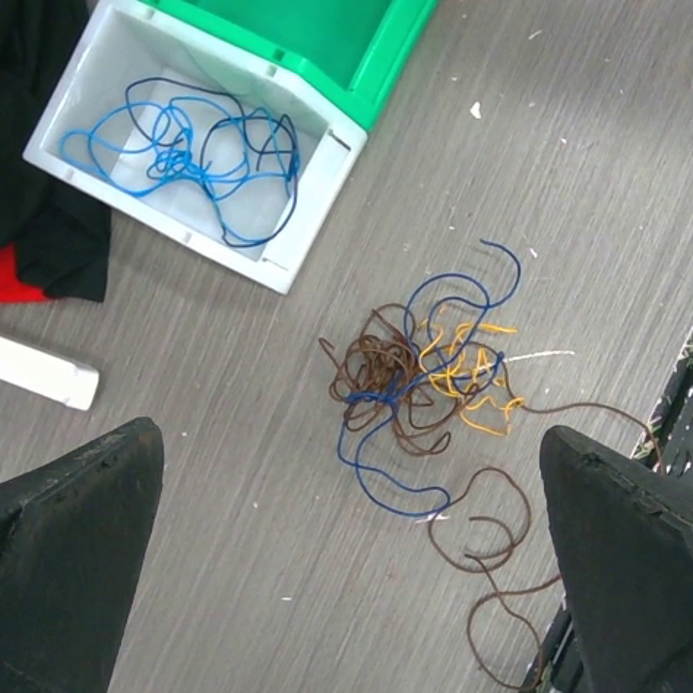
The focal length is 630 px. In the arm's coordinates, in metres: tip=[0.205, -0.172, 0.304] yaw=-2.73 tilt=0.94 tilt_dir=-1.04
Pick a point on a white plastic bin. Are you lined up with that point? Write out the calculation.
White plastic bin: at (138, 44)
Going straight down, the gripper lands at: (422, 405)
Error right in the picture ≈ -0.186 m
Error up in the picture ≈ 0.242 m
Picture right, in the arm's axes = (cos(yaw), sin(yaw)) = (cos(-2.73), sin(-2.73)) = (-0.916, -0.400)
Picture up, in the arm's axes = (-sin(yaw), cos(yaw)) = (0.400, -0.916)
Move = error right · picture right + error up · picture up = -0.186 · (-0.916, -0.400) + 0.242 · (0.400, -0.916) = (0.267, -0.147) m
Goal = tip + move = (0.205, -0.172) + (0.267, -0.147) = (0.472, -0.319) m
Distance to move = √(0.267² + (-0.147)²) = 0.305 m
Lined up (within 0.02 m)? 0.305 ≥ 0.02, so no
